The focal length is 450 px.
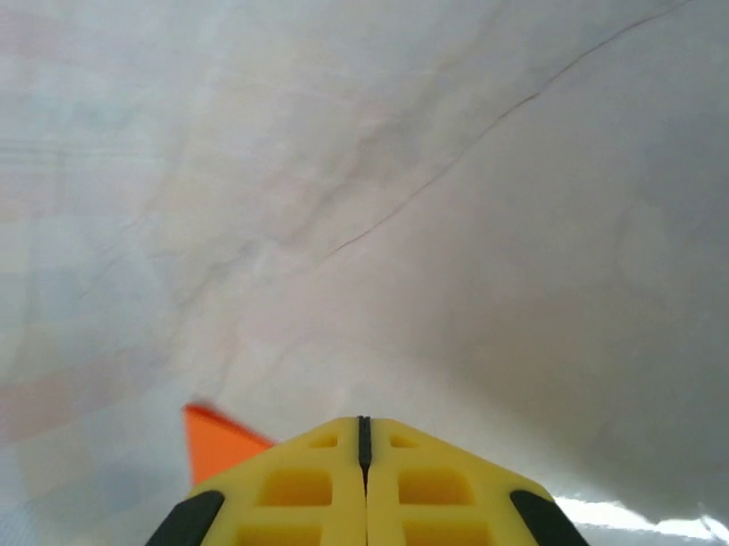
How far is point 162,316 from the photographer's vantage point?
180 millimetres

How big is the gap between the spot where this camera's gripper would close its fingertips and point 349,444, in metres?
0.02

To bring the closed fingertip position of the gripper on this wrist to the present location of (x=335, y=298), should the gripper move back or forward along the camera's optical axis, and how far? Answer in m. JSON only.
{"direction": "forward", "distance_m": 0.028}

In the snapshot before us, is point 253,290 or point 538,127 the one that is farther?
point 253,290

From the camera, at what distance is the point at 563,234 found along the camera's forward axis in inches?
3.29

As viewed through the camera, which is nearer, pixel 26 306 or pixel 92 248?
pixel 92 248

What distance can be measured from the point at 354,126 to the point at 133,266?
127 mm

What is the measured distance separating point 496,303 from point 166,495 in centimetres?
19.1

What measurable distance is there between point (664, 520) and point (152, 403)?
19.0cm

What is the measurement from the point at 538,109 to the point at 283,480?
0.08m

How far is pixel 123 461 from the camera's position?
232 millimetres

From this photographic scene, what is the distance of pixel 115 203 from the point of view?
0.19 metres

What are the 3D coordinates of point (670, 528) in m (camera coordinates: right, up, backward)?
(0.057, -0.047, -0.081)

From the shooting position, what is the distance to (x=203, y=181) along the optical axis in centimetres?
14.8

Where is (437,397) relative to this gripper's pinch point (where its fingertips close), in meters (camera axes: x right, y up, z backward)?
(0.017, 0.006, -0.014)

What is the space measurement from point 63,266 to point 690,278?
0.27 meters

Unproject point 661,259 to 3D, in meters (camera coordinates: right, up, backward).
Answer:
(0.051, 0.002, -0.075)

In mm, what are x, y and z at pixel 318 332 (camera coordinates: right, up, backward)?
(-12, -17, -127)

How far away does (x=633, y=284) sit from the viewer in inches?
3.07

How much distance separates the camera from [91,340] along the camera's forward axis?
0.751 feet

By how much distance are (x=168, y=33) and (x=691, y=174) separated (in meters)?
0.15

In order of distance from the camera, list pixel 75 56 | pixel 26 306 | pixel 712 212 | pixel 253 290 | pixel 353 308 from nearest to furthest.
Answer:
pixel 712 212 < pixel 353 308 < pixel 253 290 < pixel 75 56 < pixel 26 306

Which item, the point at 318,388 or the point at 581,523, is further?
the point at 318,388

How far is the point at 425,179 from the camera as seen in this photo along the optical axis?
99 mm

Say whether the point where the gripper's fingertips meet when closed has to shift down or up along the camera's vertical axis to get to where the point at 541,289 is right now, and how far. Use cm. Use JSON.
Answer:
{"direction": "up", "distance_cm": 3.2}

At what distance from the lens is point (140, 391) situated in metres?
0.20

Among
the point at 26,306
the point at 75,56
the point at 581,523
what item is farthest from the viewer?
the point at 26,306
